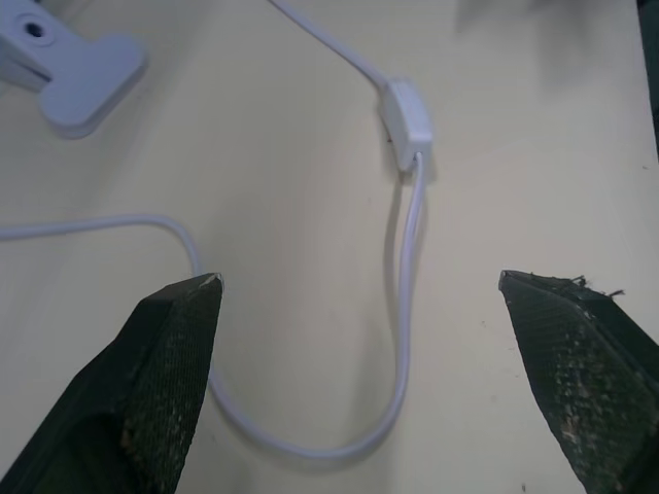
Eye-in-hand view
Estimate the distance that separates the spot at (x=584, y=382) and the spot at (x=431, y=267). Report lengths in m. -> Measured point to point, the spot at (x=584, y=382) and the spot at (x=431, y=267) are 0.140 m apart.
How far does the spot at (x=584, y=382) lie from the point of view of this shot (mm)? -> Along the camera's viewing axis, the spot at (x=584, y=382) is 71 mm out.
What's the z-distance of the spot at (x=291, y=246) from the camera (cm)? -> The distance between the lens and the spot at (x=291, y=246) is 20.9 cm.
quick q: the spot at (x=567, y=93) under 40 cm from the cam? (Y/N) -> Y
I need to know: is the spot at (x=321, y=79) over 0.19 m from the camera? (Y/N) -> Y
